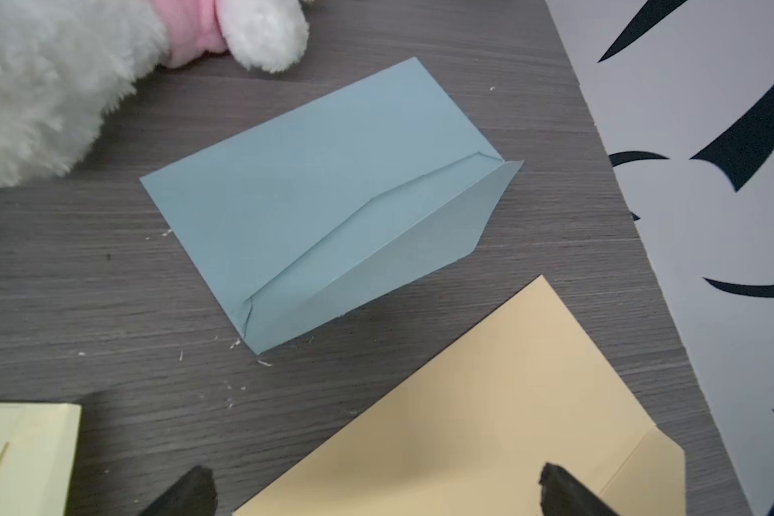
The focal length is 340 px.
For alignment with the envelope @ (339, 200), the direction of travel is left.
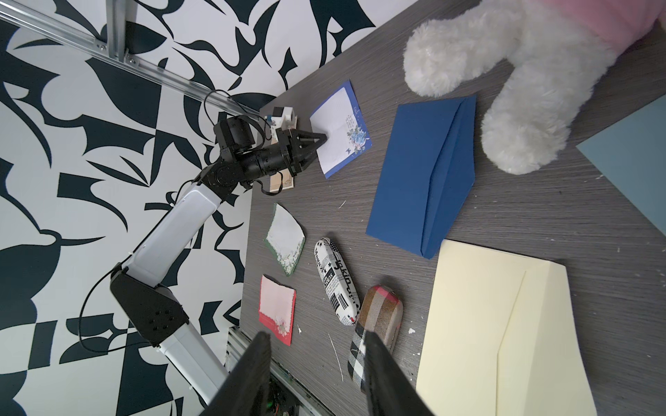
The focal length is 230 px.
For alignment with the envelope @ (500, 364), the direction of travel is right.
